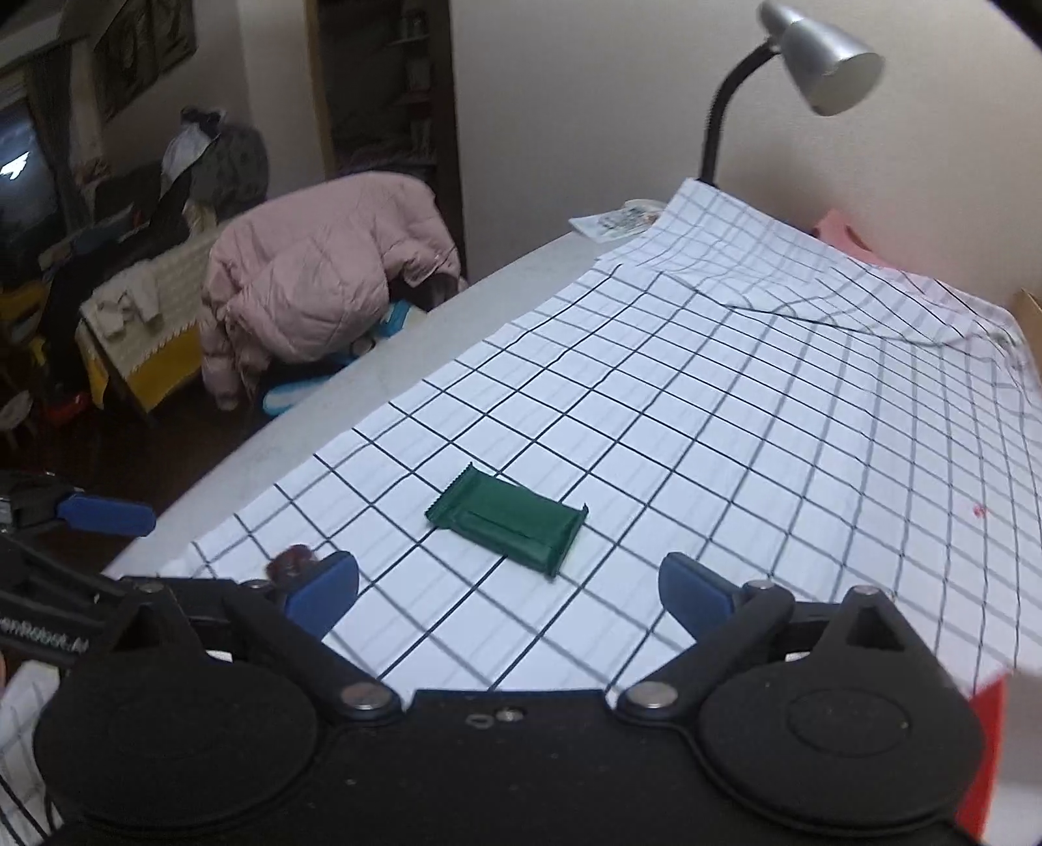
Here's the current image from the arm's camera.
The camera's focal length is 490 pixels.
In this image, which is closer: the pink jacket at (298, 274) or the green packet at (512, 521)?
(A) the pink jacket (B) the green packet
B
